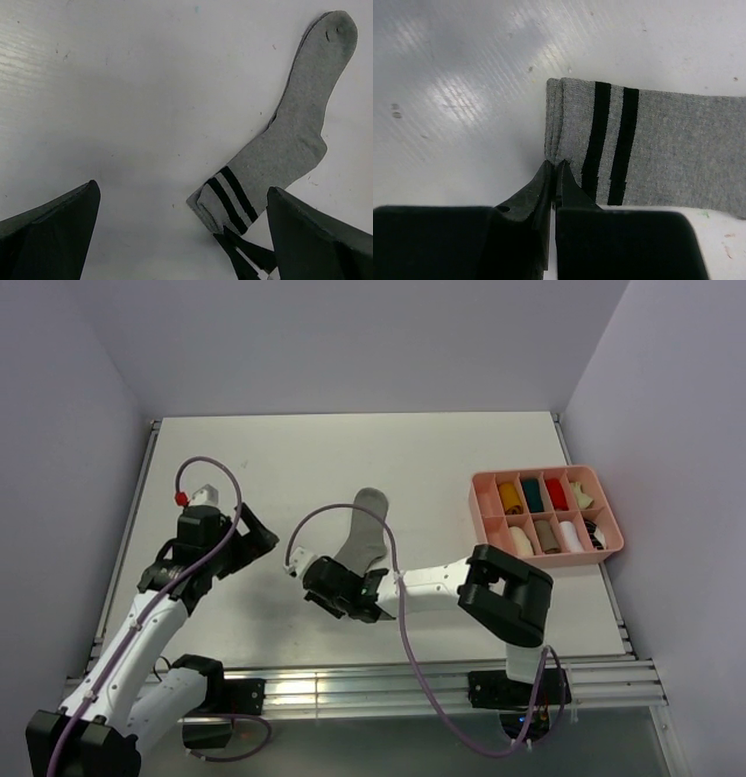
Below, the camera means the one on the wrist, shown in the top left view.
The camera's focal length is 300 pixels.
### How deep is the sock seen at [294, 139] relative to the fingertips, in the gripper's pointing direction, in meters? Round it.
0.17 meters.

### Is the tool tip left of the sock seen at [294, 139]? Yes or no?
Yes.

